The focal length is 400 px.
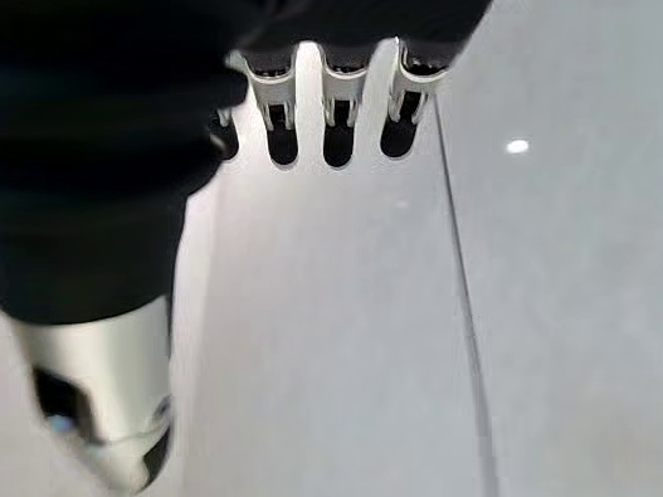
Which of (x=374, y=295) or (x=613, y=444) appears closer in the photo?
(x=613, y=444)

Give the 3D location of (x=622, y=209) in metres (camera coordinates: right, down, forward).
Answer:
(0.344, -0.046, 0.493)

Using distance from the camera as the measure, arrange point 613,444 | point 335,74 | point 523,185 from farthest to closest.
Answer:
1. point 523,185
2. point 613,444
3. point 335,74

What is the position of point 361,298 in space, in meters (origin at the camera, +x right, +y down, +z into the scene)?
(0.057, 0.096, 0.760)

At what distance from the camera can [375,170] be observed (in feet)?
2.723

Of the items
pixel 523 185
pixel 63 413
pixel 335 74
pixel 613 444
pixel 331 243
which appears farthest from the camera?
pixel 331 243

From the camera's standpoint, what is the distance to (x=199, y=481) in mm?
1011

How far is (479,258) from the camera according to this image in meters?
0.610

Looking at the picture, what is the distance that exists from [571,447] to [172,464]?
1075 mm

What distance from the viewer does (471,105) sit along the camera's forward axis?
0.708 metres

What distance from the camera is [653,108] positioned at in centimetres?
49.7

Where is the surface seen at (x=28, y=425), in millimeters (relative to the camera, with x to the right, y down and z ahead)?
(-779, 456, 980)

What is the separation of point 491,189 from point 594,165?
0.134m

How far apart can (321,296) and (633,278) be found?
0.533 metres

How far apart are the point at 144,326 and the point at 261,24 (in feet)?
0.173

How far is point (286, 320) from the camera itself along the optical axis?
3.025ft

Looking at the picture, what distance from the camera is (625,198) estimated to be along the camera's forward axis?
49.3 cm

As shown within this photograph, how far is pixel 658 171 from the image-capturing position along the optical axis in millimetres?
476

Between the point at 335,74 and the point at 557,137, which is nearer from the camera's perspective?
the point at 335,74

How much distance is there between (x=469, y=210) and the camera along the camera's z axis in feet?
2.115

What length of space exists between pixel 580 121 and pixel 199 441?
3.635 feet

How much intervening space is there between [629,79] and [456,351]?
418 mm

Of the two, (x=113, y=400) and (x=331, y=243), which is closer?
(x=113, y=400)
